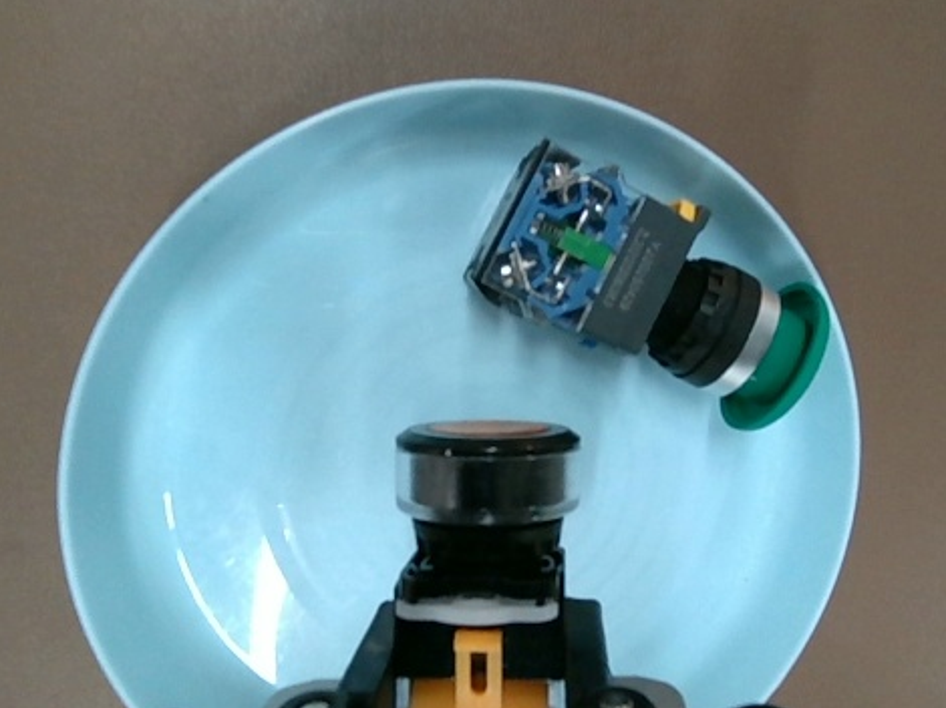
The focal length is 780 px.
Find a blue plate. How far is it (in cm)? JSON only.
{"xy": [220, 463], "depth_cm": 18.0}
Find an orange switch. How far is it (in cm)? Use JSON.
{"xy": [486, 499], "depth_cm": 13.4}
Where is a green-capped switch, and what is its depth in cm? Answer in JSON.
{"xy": [633, 274], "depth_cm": 16.9}
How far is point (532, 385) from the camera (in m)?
0.195
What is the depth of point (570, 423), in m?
0.198
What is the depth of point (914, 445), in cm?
22.5
